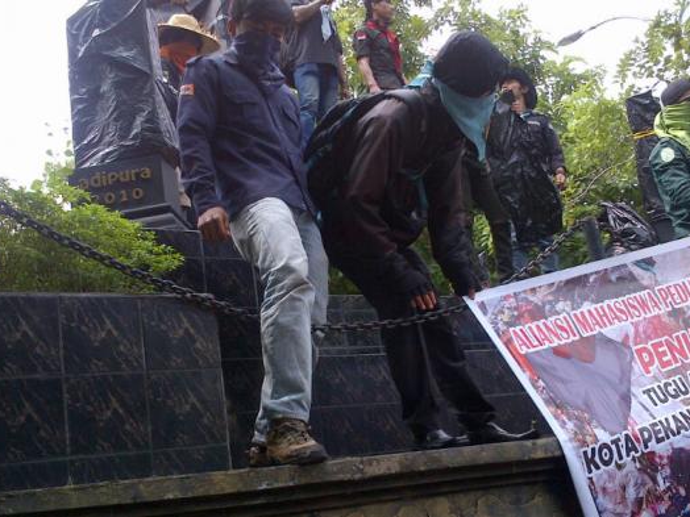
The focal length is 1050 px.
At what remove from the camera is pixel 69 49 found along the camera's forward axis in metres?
7.46

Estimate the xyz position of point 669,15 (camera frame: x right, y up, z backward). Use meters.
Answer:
(5.43, 4.08, -17.44)

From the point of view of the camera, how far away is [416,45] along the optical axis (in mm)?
19669

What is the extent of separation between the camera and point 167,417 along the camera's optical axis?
4.57 meters

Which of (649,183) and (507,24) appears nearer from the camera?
(649,183)

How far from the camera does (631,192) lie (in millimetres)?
16947

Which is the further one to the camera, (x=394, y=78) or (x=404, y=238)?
(x=394, y=78)

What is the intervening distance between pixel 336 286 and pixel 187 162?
4229 millimetres

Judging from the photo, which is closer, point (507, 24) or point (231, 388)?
point (231, 388)

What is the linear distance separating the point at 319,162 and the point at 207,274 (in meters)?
1.18

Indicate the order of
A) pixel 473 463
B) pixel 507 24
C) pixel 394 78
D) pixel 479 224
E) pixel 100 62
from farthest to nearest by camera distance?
pixel 507 24 > pixel 479 224 > pixel 394 78 > pixel 100 62 > pixel 473 463

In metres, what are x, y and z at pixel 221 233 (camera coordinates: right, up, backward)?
(-0.48, 0.10, -4.08)

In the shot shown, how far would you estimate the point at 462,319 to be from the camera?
256 inches

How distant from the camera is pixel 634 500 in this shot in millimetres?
4342

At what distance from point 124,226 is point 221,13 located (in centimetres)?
465

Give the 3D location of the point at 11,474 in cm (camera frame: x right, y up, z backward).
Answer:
(-132, -85, -416)

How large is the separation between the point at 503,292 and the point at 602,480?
1.01 metres

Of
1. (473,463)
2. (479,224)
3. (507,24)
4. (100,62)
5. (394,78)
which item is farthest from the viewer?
(507,24)

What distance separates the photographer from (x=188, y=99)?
431 cm

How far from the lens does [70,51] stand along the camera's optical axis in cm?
744

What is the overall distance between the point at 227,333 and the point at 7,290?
1.14m

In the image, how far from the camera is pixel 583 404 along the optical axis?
4.63 meters

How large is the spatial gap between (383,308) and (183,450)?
108 cm
